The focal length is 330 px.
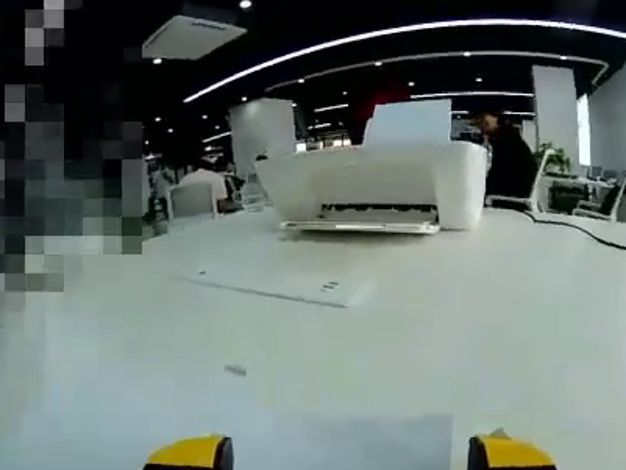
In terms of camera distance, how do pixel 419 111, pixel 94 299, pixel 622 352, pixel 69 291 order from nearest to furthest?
pixel 622 352 < pixel 94 299 < pixel 69 291 < pixel 419 111

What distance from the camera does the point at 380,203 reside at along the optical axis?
61.0cm

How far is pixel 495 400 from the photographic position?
13.3 cm

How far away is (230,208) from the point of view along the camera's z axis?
293.6 cm

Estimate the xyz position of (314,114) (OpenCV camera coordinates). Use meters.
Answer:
(-0.012, -2.077, 5.404)

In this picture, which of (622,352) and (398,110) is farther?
(398,110)

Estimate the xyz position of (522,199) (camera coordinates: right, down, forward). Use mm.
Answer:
(1251, -269, 1707)

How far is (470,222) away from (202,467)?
1.719 feet

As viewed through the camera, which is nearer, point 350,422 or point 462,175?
point 350,422

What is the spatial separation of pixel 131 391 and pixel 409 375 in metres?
0.185

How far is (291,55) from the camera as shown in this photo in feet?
13.280

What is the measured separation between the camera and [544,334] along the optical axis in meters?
0.179

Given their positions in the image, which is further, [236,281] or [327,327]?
[236,281]

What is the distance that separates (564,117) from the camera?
3706 mm

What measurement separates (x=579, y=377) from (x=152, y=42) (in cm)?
374.1

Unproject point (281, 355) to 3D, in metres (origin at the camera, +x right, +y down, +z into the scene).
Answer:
(-0.022, 0.080, 0.210)

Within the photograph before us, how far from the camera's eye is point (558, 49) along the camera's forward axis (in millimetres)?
3197

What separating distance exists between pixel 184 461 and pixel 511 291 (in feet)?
0.929

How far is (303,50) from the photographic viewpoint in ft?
12.939

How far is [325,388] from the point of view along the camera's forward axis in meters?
0.170

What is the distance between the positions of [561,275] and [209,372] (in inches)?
13.42

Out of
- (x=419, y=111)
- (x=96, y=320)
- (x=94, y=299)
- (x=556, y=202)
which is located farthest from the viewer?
(x=556, y=202)

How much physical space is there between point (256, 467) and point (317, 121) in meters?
5.676
